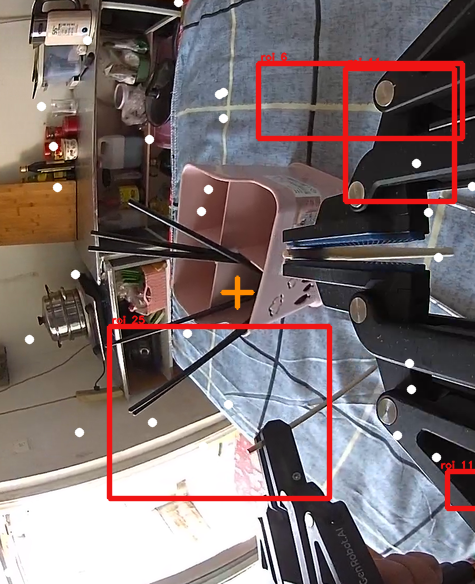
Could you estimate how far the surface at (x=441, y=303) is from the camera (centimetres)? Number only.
24.4
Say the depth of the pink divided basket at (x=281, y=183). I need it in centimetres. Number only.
25.7
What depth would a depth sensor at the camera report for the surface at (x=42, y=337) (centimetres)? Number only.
158.2
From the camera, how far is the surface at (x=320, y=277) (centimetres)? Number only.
9.8
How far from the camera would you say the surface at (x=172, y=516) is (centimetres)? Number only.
326.2
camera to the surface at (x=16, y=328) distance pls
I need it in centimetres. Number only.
146.7
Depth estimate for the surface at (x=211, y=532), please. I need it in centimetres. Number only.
312.5
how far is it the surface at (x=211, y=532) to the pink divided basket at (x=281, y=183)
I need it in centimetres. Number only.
417.3
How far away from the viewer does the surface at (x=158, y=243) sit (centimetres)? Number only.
25.2
